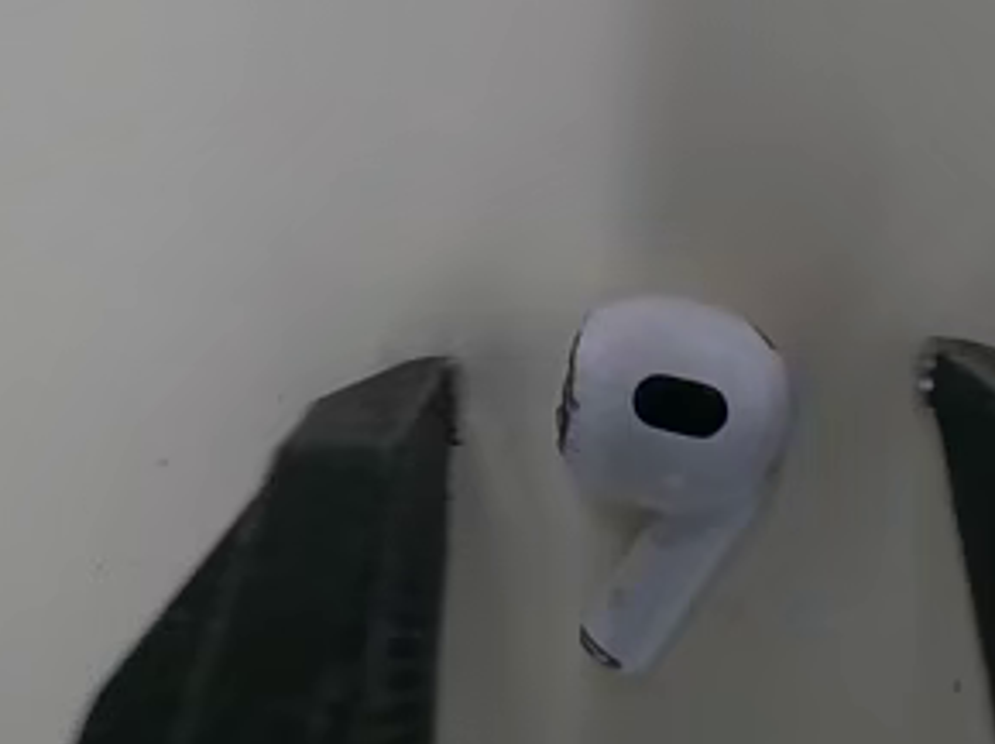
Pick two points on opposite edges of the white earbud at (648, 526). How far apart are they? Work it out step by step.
True size ~ 2.9 cm
Edges: (618, 665), (698, 304)
Size in pixels = sqrt((698 - 618)**2 + (665 - 304)**2) = 370 px
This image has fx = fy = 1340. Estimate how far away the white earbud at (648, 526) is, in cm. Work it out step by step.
Distance = focal length * true size / size in pixels = 1340 * 2.9 / 370 = 10.5 cm
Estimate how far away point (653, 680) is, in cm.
10.6
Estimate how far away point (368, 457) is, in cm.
8.0
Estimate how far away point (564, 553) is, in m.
0.104
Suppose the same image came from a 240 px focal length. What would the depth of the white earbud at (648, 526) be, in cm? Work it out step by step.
Distance = focal length * true size / size in pixels = 240 * 2.9 / 370 = 1.9 cm
